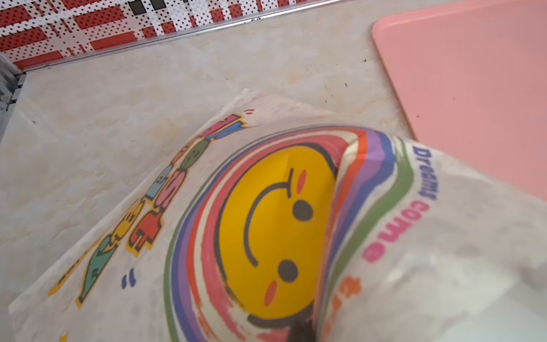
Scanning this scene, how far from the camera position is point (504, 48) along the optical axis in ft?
1.358

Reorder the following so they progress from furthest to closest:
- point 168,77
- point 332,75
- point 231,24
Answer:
1. point 231,24
2. point 168,77
3. point 332,75

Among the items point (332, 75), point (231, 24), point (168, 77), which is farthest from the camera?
point (231, 24)

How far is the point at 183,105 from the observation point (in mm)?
470

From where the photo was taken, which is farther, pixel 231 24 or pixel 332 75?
pixel 231 24

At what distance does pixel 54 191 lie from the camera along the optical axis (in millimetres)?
434

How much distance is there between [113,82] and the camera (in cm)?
51.8

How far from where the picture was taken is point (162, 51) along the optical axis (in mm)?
536

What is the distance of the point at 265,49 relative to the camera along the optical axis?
50.1cm

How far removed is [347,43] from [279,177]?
39.4 centimetres

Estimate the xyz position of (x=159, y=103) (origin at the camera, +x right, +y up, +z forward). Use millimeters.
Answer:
(-143, 83, 479)

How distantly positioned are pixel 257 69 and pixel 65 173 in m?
0.253

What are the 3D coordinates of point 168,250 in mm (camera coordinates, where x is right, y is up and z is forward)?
(-42, -30, 160)

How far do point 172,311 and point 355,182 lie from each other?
0.277 ft

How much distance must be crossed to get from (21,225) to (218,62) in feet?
0.923

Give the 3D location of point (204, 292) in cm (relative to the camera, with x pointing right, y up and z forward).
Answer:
(-2.2, -3.8, 13.1)

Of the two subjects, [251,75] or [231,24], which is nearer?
[251,75]

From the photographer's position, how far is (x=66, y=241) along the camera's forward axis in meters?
0.394

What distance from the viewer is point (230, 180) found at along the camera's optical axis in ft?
0.488

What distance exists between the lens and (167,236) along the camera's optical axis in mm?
168

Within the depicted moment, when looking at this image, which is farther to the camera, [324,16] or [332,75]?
[324,16]

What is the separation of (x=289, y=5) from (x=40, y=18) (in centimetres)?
37.0
